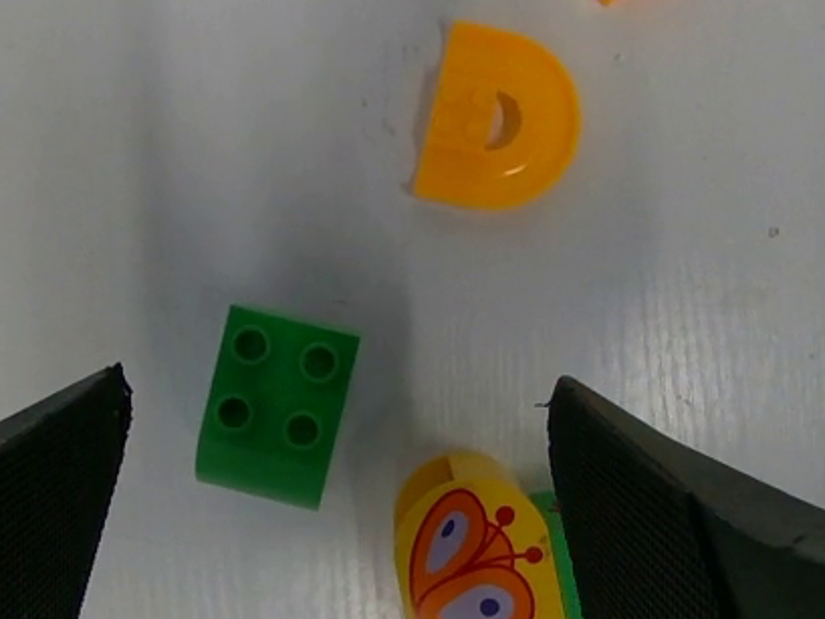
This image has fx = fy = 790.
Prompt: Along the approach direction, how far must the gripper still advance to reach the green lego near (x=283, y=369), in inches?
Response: The green lego near (x=283, y=369) is 1 inch ahead.

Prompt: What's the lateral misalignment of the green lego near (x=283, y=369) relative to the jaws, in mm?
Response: 13 millimeters to the left.

